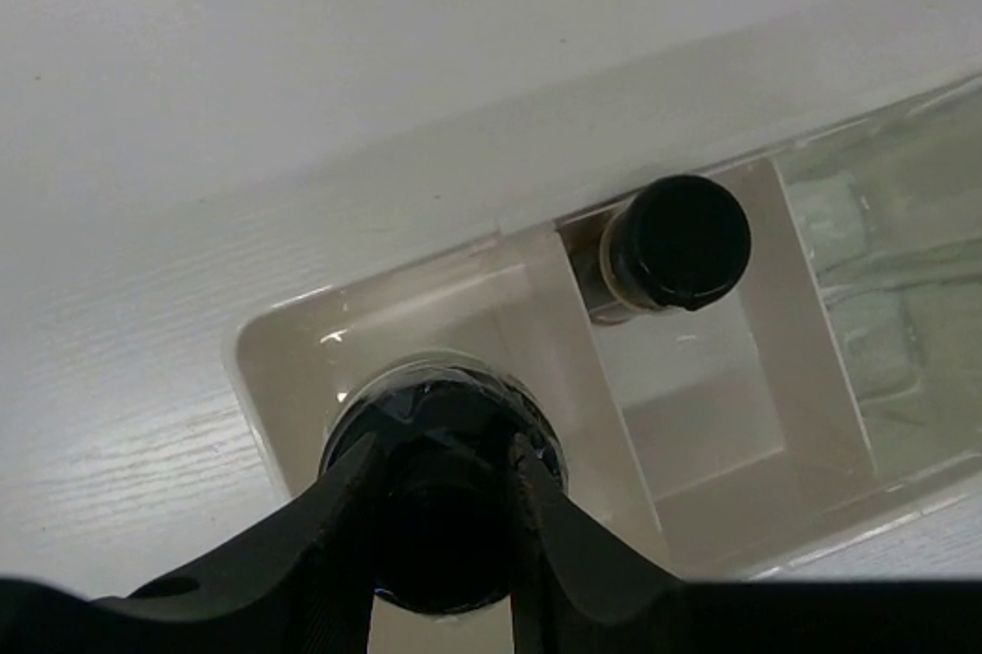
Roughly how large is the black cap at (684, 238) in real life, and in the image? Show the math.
Actual size ~ 4.1 cm
Opposite edges: (653, 301), (713, 181)
Size in the image = sqrt((713 - 653)**2 + (301 - 181)**2) = 134 px
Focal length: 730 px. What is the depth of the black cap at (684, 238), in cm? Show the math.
Depth = focal length * actual size / size in the image = 730 * 4.1 / 134 = 22.3 cm
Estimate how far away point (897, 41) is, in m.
0.338
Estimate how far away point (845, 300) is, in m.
0.337
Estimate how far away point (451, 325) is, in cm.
32.3
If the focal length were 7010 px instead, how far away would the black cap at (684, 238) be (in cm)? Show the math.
Depth = focal length * actual size / size in the image = 7010 * 4.1 / 134 = 214.5 cm
